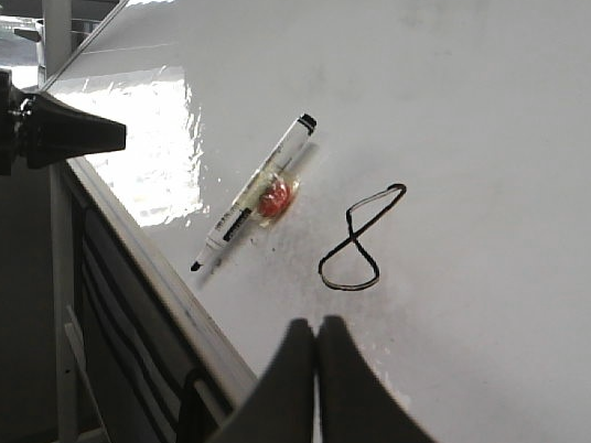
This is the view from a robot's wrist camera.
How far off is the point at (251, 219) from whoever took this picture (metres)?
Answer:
0.406 m
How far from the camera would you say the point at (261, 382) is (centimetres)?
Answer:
8.6 cm
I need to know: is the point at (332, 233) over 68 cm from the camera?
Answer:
nope
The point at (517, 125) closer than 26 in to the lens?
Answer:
yep
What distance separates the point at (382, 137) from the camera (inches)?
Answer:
14.5 in
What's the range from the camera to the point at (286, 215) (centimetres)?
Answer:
38.6 cm
